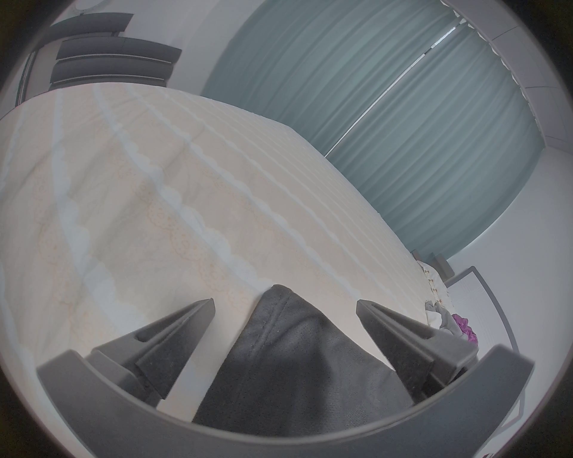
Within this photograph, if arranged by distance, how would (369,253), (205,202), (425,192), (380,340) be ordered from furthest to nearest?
(425,192)
(369,253)
(205,202)
(380,340)

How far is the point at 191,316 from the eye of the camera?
0.062 m

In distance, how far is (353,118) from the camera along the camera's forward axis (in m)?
1.040

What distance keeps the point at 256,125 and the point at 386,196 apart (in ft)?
4.092

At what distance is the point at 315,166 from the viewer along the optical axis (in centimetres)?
56.0

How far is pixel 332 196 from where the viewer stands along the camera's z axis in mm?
409

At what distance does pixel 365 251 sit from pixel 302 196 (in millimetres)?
187

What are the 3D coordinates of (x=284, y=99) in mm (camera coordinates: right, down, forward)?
(-9, -1173, 1150)

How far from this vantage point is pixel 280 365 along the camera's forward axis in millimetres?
75

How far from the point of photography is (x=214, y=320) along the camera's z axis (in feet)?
0.260

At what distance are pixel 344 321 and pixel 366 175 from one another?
4.422ft

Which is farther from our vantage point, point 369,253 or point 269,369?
point 369,253

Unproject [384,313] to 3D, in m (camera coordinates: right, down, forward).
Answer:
(0.053, 0.046, 0.068)

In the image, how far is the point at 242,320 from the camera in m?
0.090

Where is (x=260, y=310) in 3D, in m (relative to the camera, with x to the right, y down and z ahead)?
(-0.017, 0.055, 0.096)

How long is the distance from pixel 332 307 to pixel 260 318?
8.8 centimetres

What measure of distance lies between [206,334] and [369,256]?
331 millimetres

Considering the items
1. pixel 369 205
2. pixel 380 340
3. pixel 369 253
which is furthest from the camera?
pixel 369 205

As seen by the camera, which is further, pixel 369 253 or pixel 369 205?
pixel 369 205

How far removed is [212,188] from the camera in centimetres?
14.7

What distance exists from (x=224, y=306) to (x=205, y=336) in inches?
0.88

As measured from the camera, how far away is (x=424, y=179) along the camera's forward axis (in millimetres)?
1023
